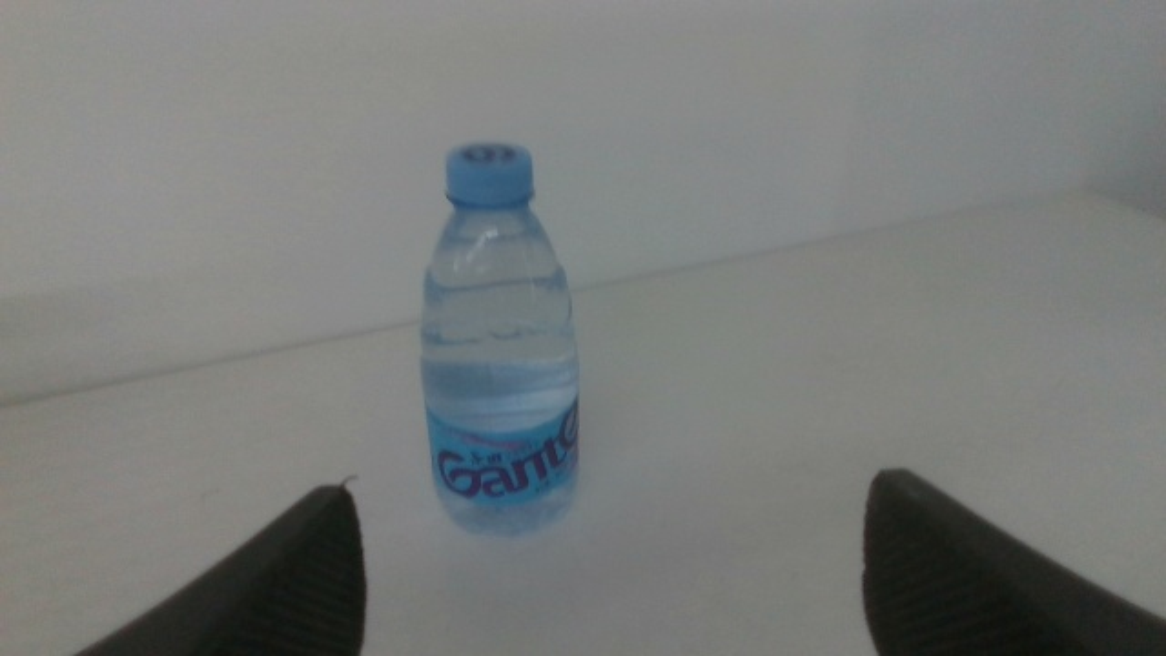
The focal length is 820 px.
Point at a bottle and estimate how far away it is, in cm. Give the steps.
Location: (500, 361)
Opposite edges: (421, 338), (572, 338)
Size in the image = 572 - 421 = 151 px
True size ~ 5.8 cm
Distance = focal length * true size / size in the image = 820 * 5.8 / 151 = 31.5 cm
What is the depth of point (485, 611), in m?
0.323
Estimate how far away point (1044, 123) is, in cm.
64.9
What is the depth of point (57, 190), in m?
0.403
